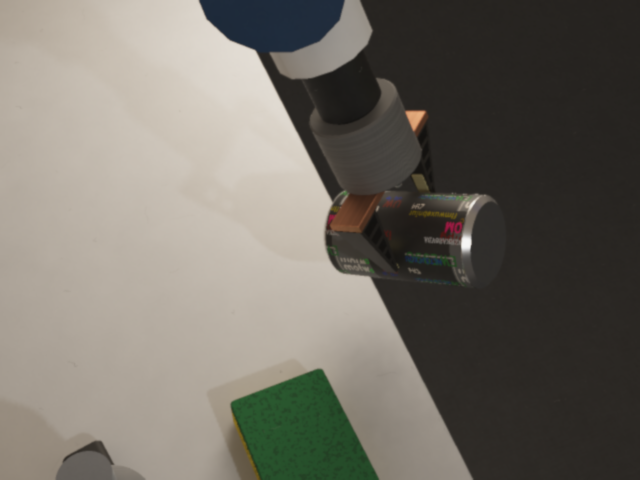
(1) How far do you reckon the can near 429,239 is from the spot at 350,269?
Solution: 8.0 centimetres
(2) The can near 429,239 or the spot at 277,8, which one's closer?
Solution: the spot at 277,8
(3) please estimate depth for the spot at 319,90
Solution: 55.1 centimetres
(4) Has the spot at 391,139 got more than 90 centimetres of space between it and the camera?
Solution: no
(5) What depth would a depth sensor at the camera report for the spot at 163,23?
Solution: 99.3 centimetres
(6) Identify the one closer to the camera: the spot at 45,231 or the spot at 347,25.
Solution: the spot at 347,25
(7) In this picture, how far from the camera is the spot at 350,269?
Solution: 66.9 centimetres
